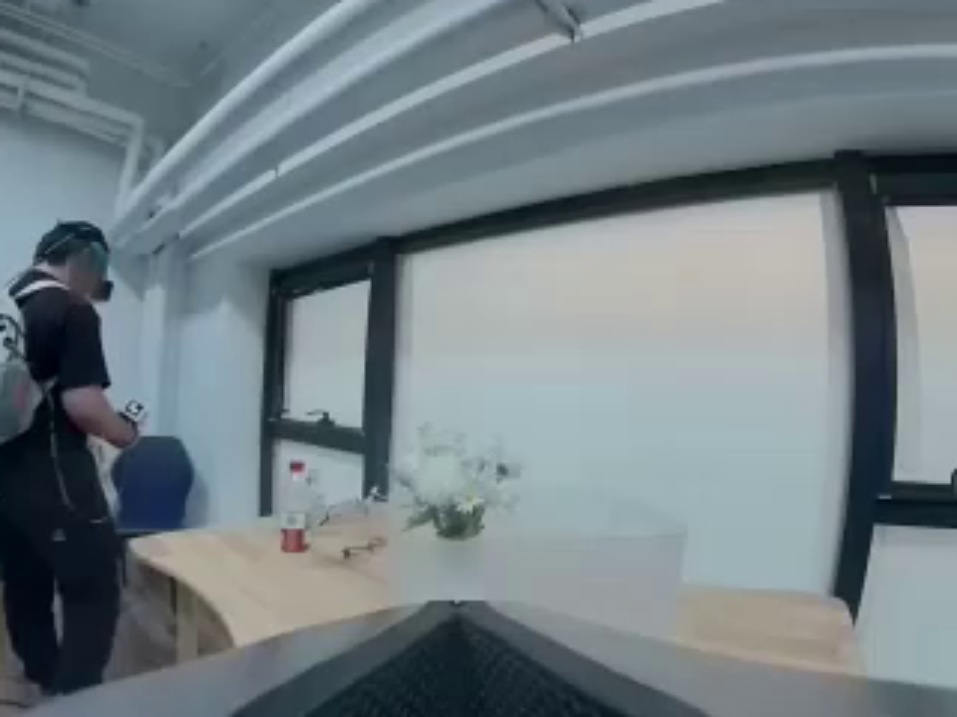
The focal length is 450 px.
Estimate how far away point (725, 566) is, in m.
1.07
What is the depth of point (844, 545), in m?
0.84
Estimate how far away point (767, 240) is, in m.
1.05
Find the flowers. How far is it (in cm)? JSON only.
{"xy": [456, 479], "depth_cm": 49.6}
